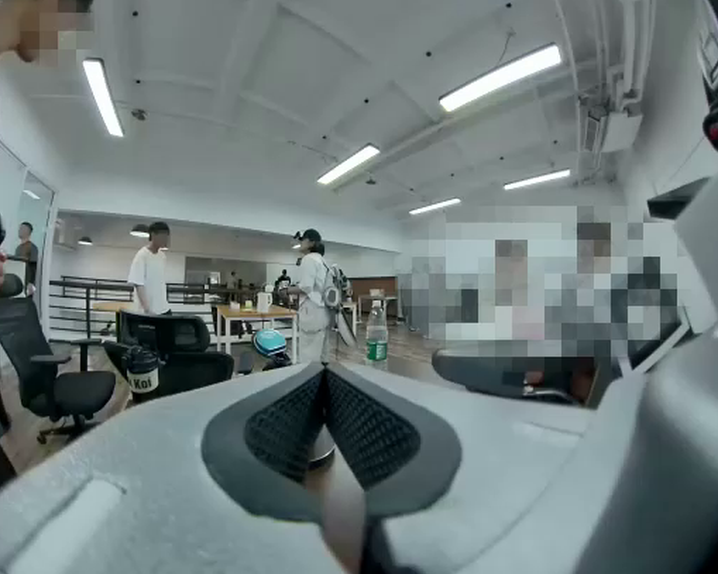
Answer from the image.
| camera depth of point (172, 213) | 2.5 m |
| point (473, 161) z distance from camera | 3.6 m |
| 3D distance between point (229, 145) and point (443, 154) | 4.0 m |
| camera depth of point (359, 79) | 2.0 m |
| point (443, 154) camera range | 3.4 m |
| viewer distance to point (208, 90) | 1.7 m |
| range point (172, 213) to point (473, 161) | 5.6 m |
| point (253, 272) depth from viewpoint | 5.2 m |
